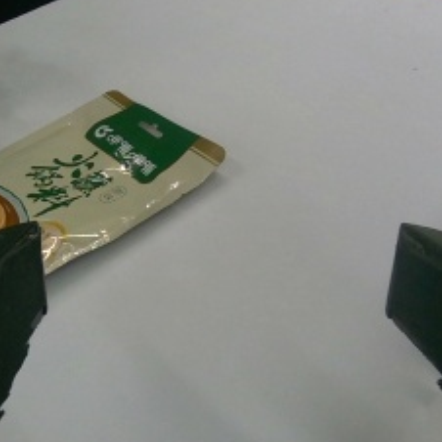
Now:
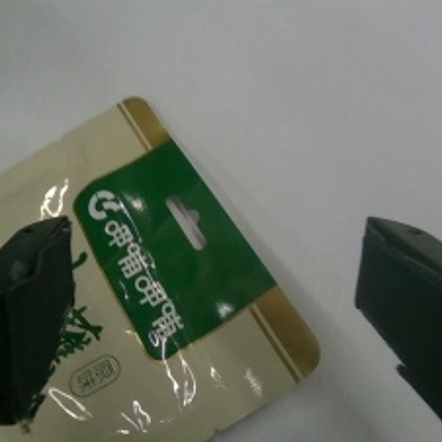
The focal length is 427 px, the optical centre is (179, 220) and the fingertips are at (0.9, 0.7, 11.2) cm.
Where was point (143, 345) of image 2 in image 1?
[137, 179]
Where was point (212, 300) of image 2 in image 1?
[170, 152]
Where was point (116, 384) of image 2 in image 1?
[126, 195]
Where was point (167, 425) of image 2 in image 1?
[156, 203]
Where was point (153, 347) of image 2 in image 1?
[142, 178]
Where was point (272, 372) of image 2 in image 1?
[205, 167]
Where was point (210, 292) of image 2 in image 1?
[168, 150]
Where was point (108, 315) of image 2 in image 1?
[116, 171]
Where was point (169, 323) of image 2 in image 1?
[149, 167]
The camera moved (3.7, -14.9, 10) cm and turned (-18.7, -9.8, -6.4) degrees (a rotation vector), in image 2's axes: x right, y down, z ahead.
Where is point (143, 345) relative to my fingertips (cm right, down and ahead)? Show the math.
Match in image 1: (137, 179)
Lens distortion: small
With the camera's turn undone = (137, 179) rotated by (18.7, 9.8, 6.4) degrees = (224, 28)
Disparity in y = 28 - 345 = -317 px
Pixels from centre = 28 - 220 = -192 px
Depth = (focal length * move down - pixels from centre * move ahead) / disparity = (427 * (-14.9) - (-192) * 10) / (-317) = (-6362.3 - (-1920)) / (-317) = -4442.3 / (-317) = 14.0 cm
Right of the camera = (x - centre x) * depth / focal length = (143 - 179) * 14.0 / 427 = -1.2 cm
Down from the camera = (y - centre y) * depth / focal length = (345 - 220) * 14.0 / 427 = 4.1 cm
Offset = (right, down, depth) - fingertips = (-1.2, 4.1, 14.0) - (0.9, 0.7, 11.2) = (-2.1, 3.4, 2.8) cm
Between the fingers? no
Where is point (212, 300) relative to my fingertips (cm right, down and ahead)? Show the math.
Match in image 1: (170, 152)
Lens distortion: small
With the camera's turn undone = (170, 152) rotated by (18.7, 9.8, 6.4) degrees = (265, -3)
Disparity in y = -3 - 300 = -303 px
Pixels from centre = -3 - 220 = -223 px
Depth = (focal length * move down - pixels from centre * move ahead) / disparity = (427 * (-14.9) - (-223) * 10) / (-303) = (-6362.3 - (-2230)) / (-303) = -4132.3 / (-303) = 13.6 cm
Right of the camera = (x - centre x) * depth / focal length = (212 - 179) * 13.6 / 427 = 1.1 cm
Down from the camera = (y - centre y) * depth / focal length = (300 - 220) * 13.6 / 427 = 2.5 cm
Offset = (right, down, depth) - fingertips = (1.1, 2.5, 13.6) - (0.9, 0.7, 11.2) = (0.2, 1.8, 2.4) cm
Between the fingers? no
